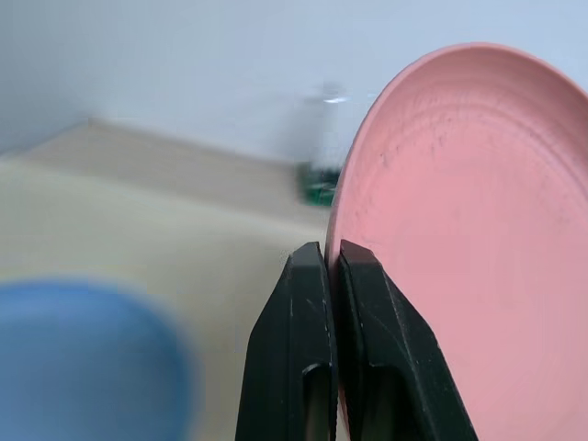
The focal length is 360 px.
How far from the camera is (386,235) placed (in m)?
0.129

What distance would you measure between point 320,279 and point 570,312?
15.4 cm

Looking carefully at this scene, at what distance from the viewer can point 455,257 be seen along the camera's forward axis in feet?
0.462

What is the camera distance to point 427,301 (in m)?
0.130

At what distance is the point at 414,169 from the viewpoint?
0.463 ft

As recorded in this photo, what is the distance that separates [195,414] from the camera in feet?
0.735

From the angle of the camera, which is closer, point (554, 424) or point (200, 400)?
point (554, 424)

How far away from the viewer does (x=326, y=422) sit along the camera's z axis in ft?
0.208

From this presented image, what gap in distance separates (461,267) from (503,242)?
1.16 inches

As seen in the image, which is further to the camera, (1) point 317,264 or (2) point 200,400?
(2) point 200,400

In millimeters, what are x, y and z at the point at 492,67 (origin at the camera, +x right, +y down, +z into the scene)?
(84, -65, 152)

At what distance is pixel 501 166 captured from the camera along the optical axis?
0.537 feet

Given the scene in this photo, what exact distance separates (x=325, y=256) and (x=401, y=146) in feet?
0.227

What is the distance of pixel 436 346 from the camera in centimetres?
6.5

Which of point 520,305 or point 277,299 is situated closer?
point 277,299

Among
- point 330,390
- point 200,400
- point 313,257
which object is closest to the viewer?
point 330,390

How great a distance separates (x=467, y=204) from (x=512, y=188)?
0.106ft

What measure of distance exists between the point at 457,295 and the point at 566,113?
0.360 feet

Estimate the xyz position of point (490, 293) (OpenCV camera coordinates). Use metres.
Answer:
(0.078, 0.029, 0.144)

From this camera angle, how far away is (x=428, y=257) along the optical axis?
5.34 inches

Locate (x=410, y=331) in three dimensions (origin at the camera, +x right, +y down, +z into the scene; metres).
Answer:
(0.021, 0.020, 0.066)

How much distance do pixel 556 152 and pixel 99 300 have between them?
1.003 feet

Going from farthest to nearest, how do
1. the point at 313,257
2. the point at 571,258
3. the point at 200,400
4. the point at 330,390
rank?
the point at 200,400, the point at 571,258, the point at 313,257, the point at 330,390
